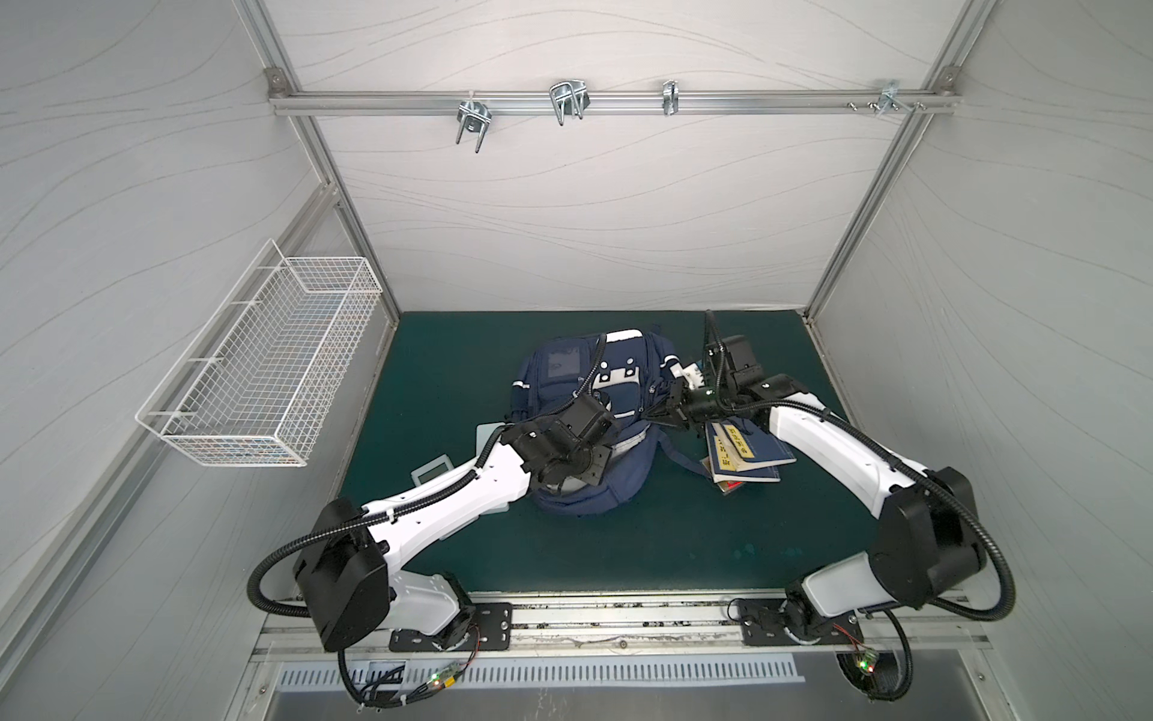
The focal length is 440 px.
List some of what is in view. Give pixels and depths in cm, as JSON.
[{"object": "white slotted cable duct", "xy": [776, 665], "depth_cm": 72.5}]
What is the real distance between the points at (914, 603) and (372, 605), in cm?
54.7
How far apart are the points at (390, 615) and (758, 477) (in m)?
0.703
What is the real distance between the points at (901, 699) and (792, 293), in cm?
89.5
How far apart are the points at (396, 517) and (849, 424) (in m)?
0.996
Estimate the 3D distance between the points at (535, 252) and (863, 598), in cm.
91.9
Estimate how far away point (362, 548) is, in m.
0.485
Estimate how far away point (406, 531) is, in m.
0.443
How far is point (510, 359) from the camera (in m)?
1.105
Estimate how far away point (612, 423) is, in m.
0.634
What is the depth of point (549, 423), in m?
0.620
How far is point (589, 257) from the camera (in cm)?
112.7
